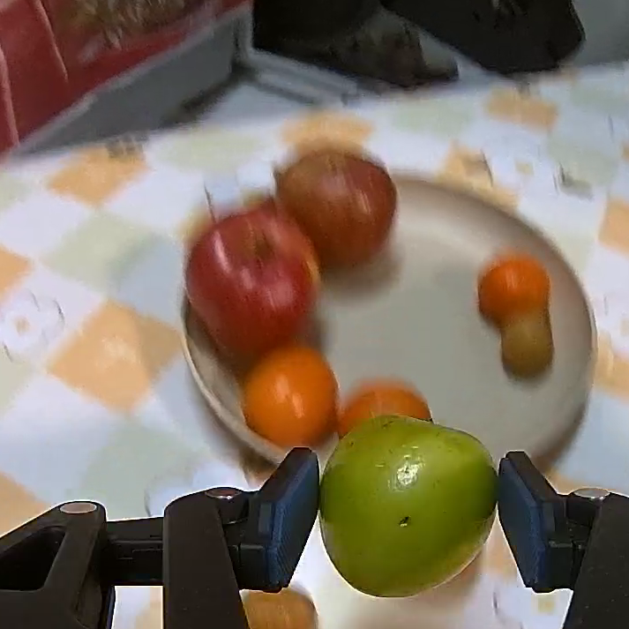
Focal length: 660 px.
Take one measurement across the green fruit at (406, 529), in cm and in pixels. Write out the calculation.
True span ≈ 4.3 cm
Edge pixels: (405, 597), (410, 416)
Span in the image = √((410 - 405)² + (597 - 416)²) = 181 px
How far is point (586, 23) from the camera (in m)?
1.349
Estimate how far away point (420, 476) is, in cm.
14.1
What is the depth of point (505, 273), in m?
0.322
